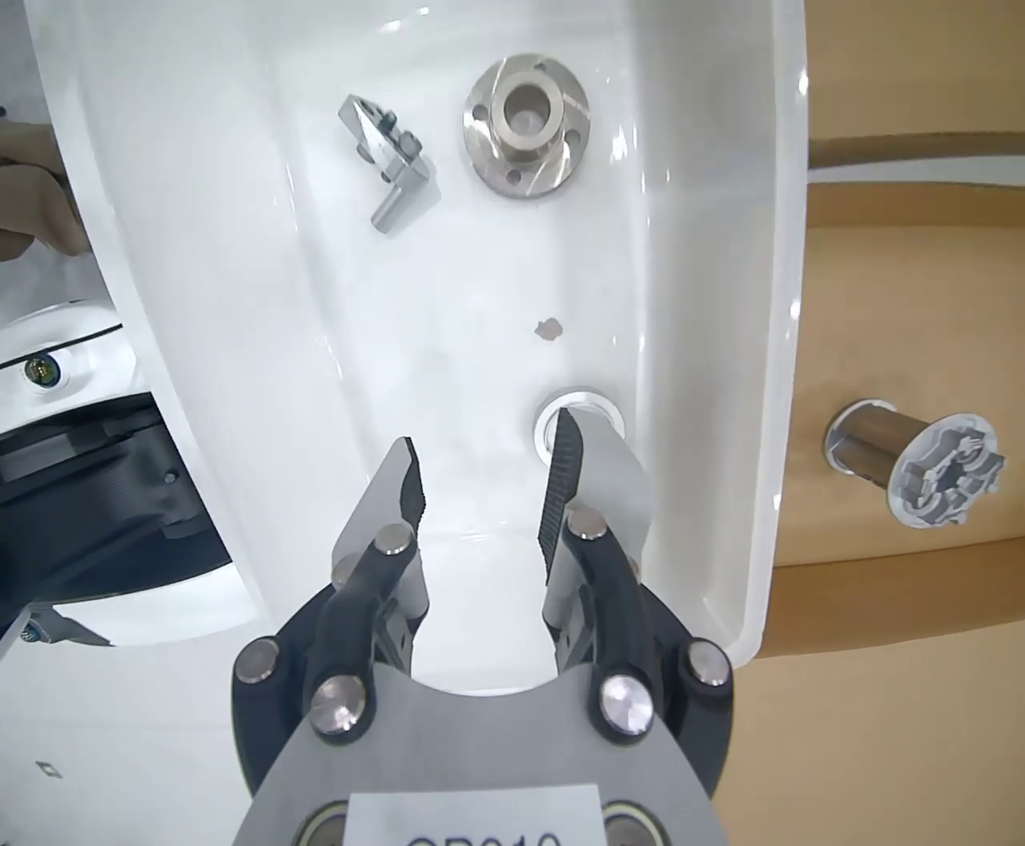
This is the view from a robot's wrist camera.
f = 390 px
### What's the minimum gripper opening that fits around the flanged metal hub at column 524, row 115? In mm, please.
roughly 59 millimetres

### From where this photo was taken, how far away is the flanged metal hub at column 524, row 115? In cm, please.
roughly 17.0 centimetres

